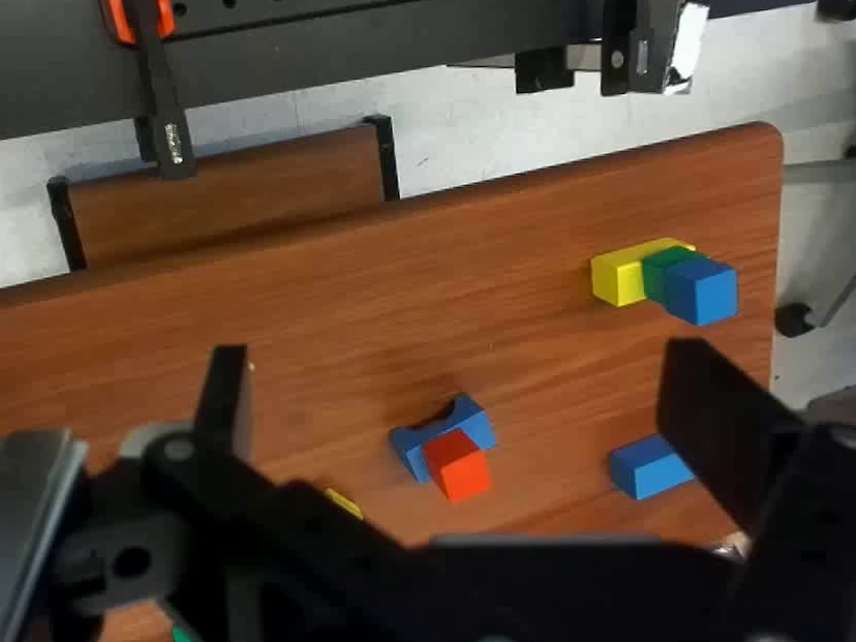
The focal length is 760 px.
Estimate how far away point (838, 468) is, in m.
0.108
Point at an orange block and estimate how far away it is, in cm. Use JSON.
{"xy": [456, 458], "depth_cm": 48.1}
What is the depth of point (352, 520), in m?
0.091
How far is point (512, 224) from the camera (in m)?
0.505
